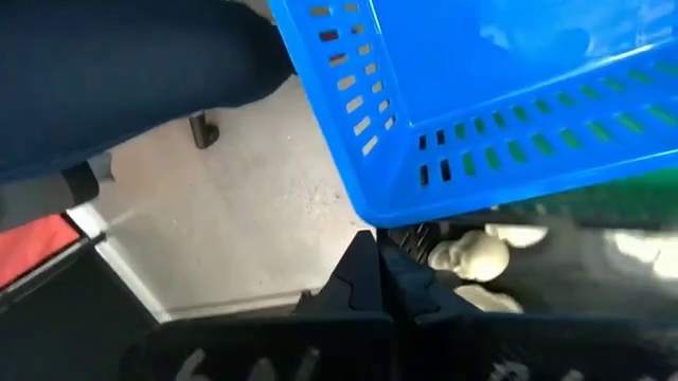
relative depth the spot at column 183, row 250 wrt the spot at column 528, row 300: 4 feet
